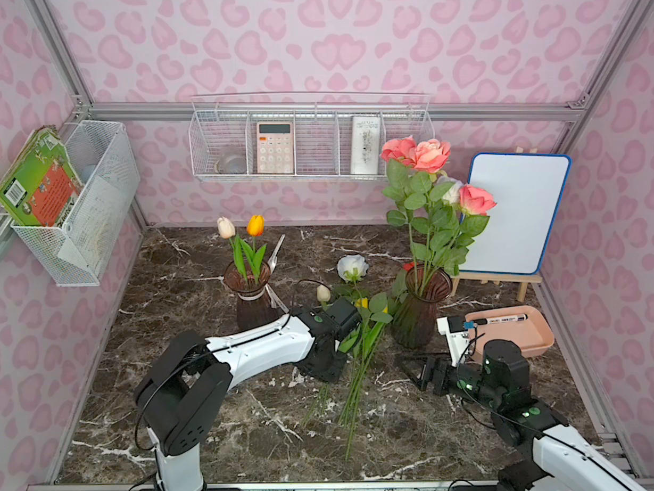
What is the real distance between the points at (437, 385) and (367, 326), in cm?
29.7
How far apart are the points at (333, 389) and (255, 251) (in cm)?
36.0
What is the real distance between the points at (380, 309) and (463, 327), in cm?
28.1
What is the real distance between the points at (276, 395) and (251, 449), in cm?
12.1
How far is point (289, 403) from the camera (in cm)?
88.5
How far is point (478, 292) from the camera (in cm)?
106.9
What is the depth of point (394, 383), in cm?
90.7
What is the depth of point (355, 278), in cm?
104.8
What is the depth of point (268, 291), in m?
0.903
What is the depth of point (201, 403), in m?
0.465
